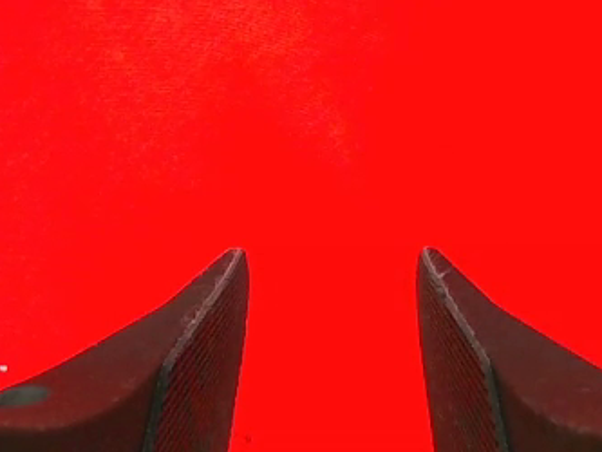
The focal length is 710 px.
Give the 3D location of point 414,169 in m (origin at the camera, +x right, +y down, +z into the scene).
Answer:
(0.033, -0.017, 0.206)

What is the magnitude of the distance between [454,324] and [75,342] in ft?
0.605

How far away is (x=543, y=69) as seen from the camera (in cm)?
19.0

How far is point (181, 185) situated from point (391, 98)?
7.5 cm

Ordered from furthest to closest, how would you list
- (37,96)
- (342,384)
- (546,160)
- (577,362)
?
1. (37,96)
2. (342,384)
3. (546,160)
4. (577,362)

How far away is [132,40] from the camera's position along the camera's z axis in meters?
0.235

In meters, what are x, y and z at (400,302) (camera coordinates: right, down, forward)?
(0.030, 0.022, 0.211)

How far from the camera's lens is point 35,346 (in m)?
0.261

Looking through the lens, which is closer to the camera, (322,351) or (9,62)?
(322,351)

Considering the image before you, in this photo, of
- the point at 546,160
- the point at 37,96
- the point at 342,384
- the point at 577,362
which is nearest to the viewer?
the point at 577,362

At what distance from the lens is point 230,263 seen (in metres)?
0.138

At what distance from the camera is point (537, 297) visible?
0.197m

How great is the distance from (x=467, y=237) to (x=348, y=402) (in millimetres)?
63

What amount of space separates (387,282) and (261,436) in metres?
0.066

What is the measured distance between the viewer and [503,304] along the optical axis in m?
0.200

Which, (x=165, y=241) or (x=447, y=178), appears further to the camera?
(x=165, y=241)

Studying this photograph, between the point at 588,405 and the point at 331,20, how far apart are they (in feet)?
0.531

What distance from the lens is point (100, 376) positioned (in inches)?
3.34

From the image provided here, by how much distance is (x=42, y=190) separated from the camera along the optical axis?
10.00 inches

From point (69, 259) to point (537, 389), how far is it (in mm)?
205

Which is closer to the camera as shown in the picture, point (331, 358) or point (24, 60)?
point (331, 358)

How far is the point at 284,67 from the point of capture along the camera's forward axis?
21.7 cm

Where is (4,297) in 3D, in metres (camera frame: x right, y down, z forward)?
(-0.107, 0.025, 0.264)
